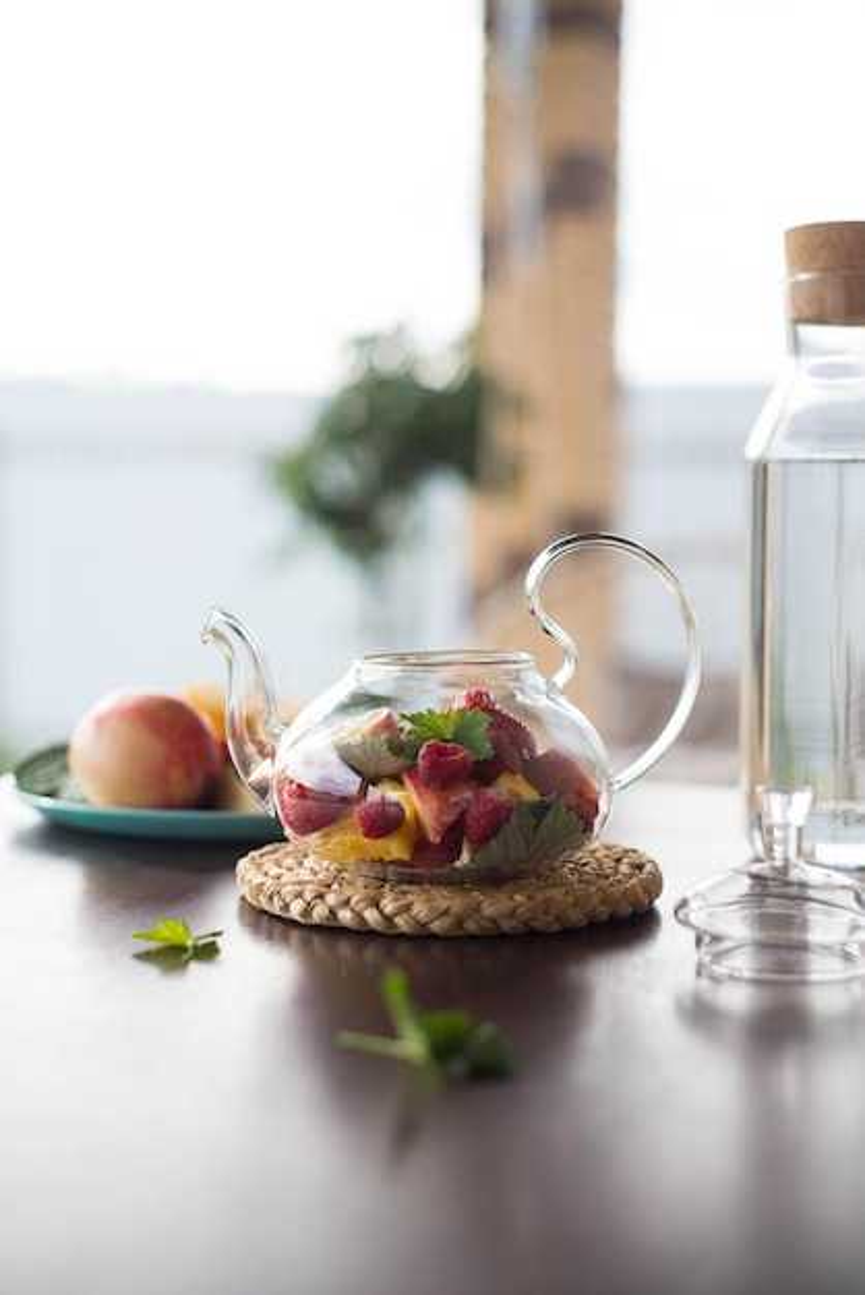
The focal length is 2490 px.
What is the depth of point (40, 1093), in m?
0.844
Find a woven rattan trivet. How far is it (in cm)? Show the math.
Pixel: (452, 905)
Edge pixels: (241, 892), (659, 892)
Size in the image = 659 - 241 = 418 px
True size ≈ 17.5 cm
Depth = focal length · true size / size in the image = 2490 · 17.5 / 418 = 104.2 cm
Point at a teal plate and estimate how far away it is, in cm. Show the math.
Pixel: (162, 824)
Edge pixels: (13, 782), (282, 838)
Size in the image = √((282 - 13)² + (838 - 782)²) = 275 px
True size ≈ 13.9 cm
Depth = focal length · true size / size in the image = 2490 · 13.9 / 275 = 125.9 cm
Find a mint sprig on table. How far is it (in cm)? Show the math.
Pixel: (435, 1039)
Edge pixels: (342, 1031), (512, 1066)
Size in the image = √((512 - 342)² + (1066 - 1031)²) = 174 px
True size ≈ 6.0 cm
Depth = focal length · true size / size in the image = 2490 · 6.0 / 174 = 85.9 cm
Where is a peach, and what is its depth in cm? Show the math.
Pixel: (145, 751)
Edge pixels: (69, 745), (222, 760)
Size in the image = √((222 - 69)² + (760 - 745)²) = 154 px
True size ≈ 7.9 cm
Depth = focal length · true size / size in the image = 2490 · 7.9 / 154 = 127.7 cm
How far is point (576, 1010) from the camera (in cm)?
93.1
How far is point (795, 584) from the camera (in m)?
1.181
